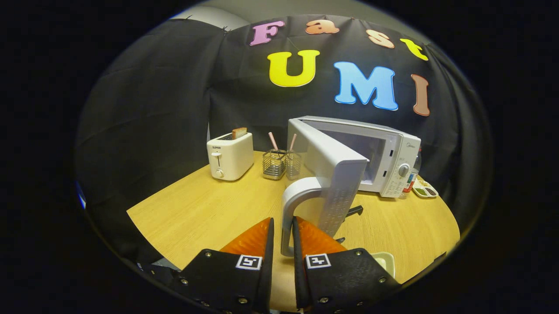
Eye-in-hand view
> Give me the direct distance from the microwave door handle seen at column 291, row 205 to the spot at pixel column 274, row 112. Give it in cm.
Close to 77.0 cm.
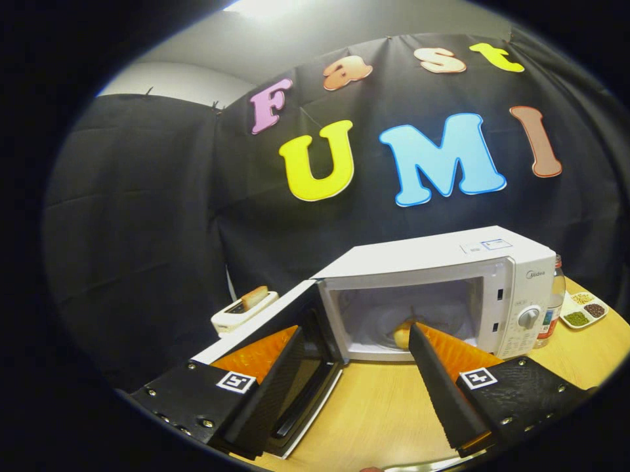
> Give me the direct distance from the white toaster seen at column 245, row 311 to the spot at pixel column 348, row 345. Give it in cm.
Close to 26.0 cm.
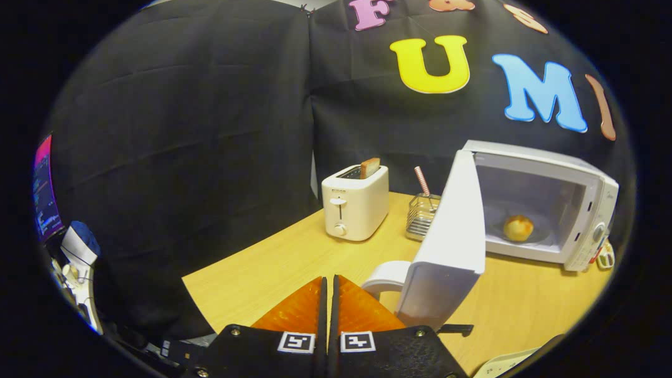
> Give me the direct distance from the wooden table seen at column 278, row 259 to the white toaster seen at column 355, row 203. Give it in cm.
Close to 23.9 cm.
